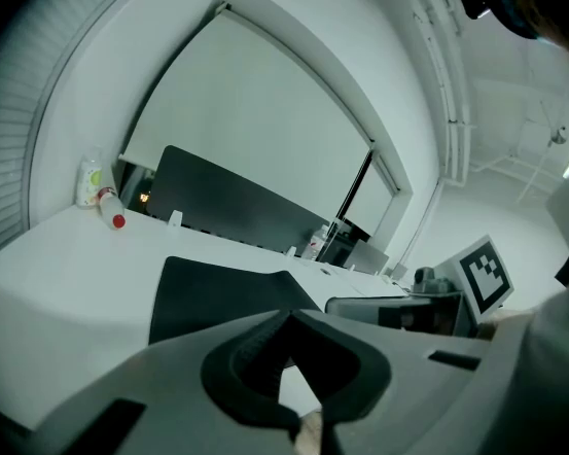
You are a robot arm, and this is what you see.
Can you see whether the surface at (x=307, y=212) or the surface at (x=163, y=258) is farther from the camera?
surface at (x=307, y=212)
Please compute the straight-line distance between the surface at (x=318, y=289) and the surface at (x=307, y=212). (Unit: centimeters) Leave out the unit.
35.8
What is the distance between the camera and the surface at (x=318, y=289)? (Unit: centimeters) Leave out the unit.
56.9
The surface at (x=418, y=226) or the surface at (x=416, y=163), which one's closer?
surface at (x=416, y=163)
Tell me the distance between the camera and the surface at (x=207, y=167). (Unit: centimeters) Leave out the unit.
47.3
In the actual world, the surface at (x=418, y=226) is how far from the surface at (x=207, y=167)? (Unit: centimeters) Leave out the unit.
298.6
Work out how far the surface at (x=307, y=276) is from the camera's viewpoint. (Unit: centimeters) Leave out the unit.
64.7
